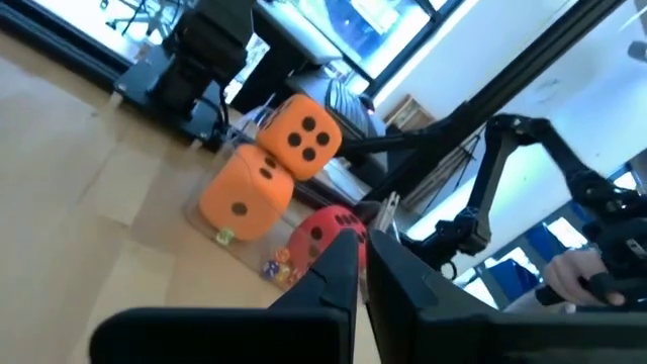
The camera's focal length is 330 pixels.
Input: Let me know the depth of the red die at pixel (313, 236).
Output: The red die at pixel (313, 236) sits about 415 millimetres away.
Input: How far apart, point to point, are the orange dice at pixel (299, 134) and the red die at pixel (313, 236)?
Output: That's roughly 128 millimetres.
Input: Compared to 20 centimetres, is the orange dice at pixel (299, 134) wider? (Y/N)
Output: N
